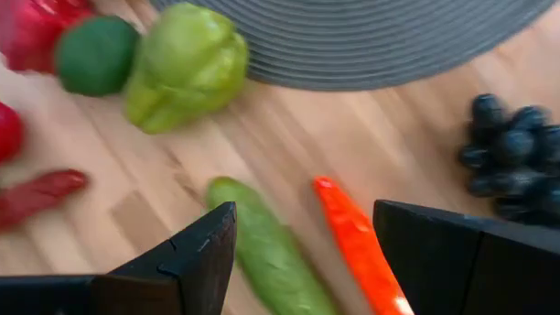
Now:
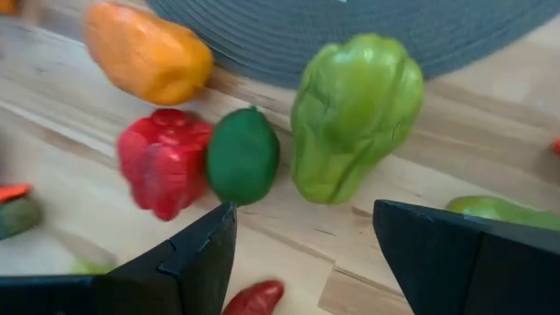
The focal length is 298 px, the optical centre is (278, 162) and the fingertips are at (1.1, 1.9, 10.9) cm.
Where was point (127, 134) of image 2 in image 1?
out of view
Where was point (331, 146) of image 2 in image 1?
[146, 78]
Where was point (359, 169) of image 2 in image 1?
[168, 113]
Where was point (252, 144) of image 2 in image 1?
[102, 48]
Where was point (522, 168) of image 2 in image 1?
[291, 184]
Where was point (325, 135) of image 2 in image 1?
[145, 67]
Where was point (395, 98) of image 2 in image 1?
[205, 69]
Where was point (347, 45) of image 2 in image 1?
[197, 10]
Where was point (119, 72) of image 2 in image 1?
out of view
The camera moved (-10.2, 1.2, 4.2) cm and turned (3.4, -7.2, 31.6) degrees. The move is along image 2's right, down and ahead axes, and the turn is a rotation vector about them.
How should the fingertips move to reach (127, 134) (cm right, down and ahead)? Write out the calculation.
Match in image 1: out of view, so can't triangulate
Depth ≈ 19.1 cm
Right of the camera = (x − centre x) × depth / focal length = (127 − 278) × 19.1 / 298 = -9.7 cm
Down from the camera = (y − centre y) × depth / focal length = (134 − 162) × 19.1 / 298 = -1.8 cm
Offset = (right, down, depth) − fingertips = (-9.7, -1.8, 19.1) − (1.1, 1.9, 10.9) = (-10.8, -3.7, 8.2) cm
Would the fingertips close on that exact spot? no
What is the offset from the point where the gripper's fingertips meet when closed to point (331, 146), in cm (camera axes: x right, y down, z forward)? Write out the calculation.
Match in image 1: (146, 78)
Lens distortion: small
Without the rotation = (146, 78) rotated by (-3.4, 7.2, -31.6) degrees = (170, 166)
Parallax in x = 170 − 331 = -161 px
Pixels from centre = 170 − 278 = -108 px
Depth = (focal length × move right − pixels from centre × move ahead) / parallax = (298 × (-10.2) − (-108) × 4.2) / (-161) = (-3039.6 − (-453.6)) / (-161) = -2586 / (-161) = 16.1 cm
Right of the camera = (x − centre x) × depth / focal length = (331 − 278) × 16.1 / 298 = 2.9 cm
Down from the camera = (y − centre y) × depth / focal length = (146 − 162) × 16.1 / 298 = -0.9 cm
Offset = (right, down, depth) − fingertips = (2.9, -0.9, 16.1) − (1.1, 1.9, 10.9) = (1.8, -2.8, 5.2) cm
Would the fingertips close on that exact spot? no
